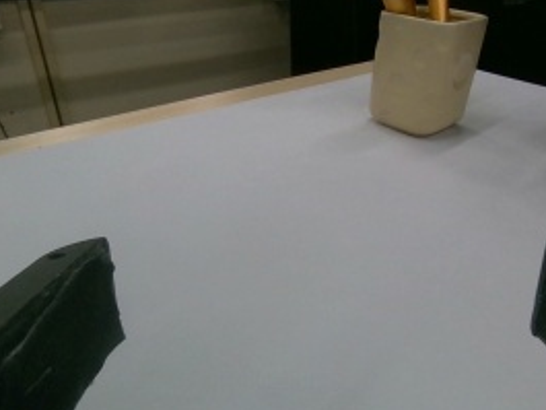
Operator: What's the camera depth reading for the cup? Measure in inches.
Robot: 16.0 inches
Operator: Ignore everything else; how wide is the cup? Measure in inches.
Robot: 3.6 inches
